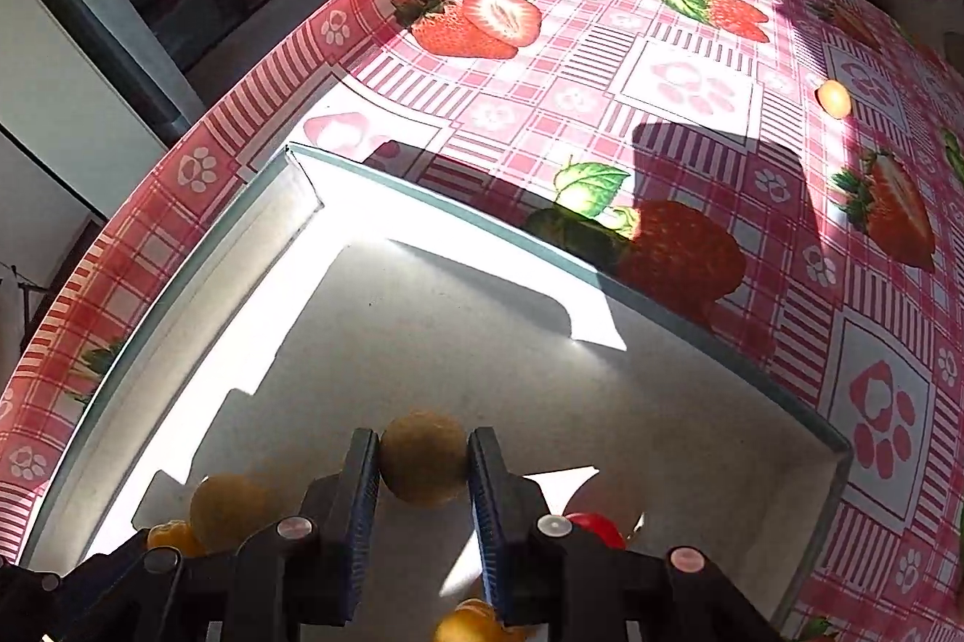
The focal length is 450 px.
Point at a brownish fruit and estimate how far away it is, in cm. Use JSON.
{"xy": [425, 446], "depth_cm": 11.0}
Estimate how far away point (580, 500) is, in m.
0.115
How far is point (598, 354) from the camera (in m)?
0.127
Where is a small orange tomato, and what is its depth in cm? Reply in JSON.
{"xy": [175, 534], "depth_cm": 11.7}
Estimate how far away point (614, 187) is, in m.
0.154
